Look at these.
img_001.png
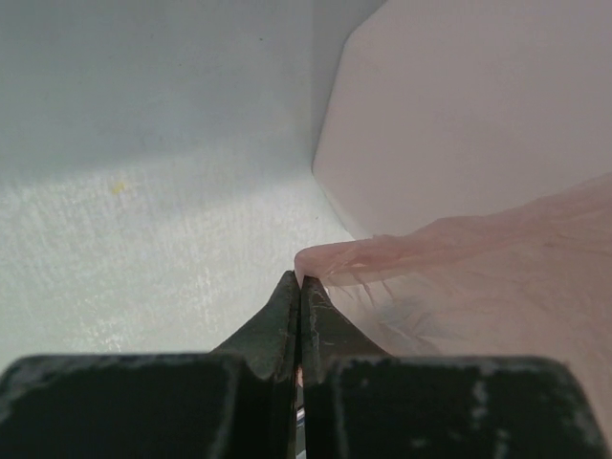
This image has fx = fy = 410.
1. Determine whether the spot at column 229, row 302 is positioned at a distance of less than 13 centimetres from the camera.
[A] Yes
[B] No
B
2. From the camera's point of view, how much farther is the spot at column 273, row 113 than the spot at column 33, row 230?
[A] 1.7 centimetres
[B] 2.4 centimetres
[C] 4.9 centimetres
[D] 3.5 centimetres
D
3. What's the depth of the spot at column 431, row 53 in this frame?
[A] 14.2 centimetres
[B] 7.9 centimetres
A
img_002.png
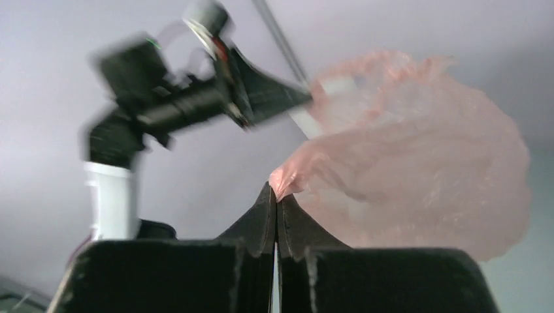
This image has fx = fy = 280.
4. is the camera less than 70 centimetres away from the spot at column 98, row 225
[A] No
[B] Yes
B
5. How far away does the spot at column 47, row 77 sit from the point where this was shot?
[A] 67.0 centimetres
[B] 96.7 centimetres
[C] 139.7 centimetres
A
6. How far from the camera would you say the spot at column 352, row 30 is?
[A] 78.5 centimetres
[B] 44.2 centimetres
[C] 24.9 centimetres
A
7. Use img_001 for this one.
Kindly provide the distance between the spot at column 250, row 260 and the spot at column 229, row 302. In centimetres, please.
2.8 centimetres
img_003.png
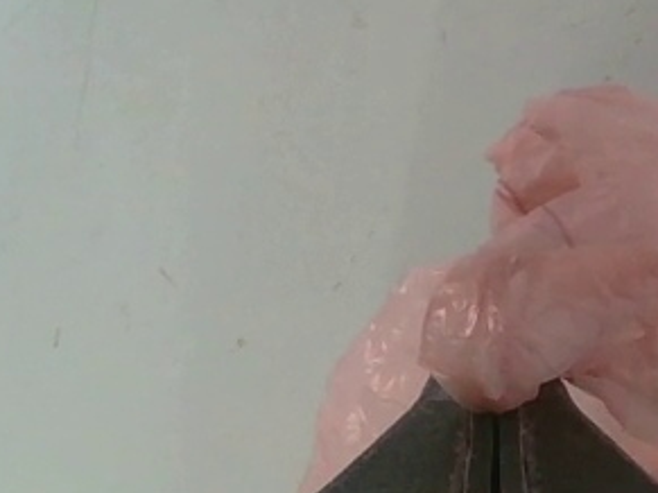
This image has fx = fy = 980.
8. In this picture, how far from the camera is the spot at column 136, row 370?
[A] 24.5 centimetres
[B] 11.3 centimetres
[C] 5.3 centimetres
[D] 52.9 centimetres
D
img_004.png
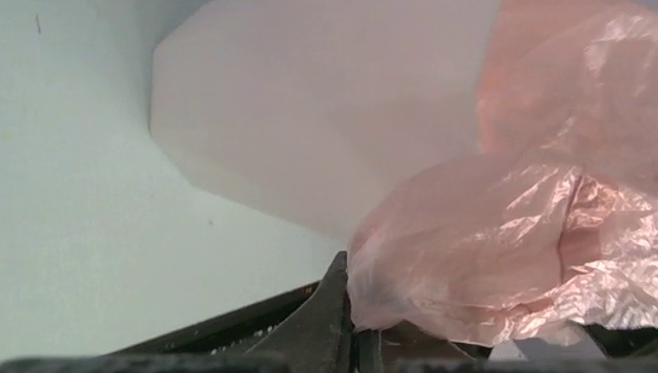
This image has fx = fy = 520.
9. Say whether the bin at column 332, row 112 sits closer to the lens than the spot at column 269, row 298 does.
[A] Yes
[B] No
A
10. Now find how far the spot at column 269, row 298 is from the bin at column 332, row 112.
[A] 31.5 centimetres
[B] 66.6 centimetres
A
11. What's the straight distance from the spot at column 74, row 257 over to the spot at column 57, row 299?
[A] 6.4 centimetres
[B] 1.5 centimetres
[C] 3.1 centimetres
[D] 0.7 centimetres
C
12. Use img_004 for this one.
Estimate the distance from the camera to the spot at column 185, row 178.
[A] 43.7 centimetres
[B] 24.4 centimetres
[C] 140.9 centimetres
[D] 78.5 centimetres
A
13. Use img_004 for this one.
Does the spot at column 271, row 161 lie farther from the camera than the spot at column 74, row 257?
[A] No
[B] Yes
A
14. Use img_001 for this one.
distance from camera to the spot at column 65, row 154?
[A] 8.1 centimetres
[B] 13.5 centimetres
B
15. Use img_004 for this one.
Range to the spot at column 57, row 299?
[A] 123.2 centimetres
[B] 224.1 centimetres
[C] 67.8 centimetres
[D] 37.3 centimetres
D
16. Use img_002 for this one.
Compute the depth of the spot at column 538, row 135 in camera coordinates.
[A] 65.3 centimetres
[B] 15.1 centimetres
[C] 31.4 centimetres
A
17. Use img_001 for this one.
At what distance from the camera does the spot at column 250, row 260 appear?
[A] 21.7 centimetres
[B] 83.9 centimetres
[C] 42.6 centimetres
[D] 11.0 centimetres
A
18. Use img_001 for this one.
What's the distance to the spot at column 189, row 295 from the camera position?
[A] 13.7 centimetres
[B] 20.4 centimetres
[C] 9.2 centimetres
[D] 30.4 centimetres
B
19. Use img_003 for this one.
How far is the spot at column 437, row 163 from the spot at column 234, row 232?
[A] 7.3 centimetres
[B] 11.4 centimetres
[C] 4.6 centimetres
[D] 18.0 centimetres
B
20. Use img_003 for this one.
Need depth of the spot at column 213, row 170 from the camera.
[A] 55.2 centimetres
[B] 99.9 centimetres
A
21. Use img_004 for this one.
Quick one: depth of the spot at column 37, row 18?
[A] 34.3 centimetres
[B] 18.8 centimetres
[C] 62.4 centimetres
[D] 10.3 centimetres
A
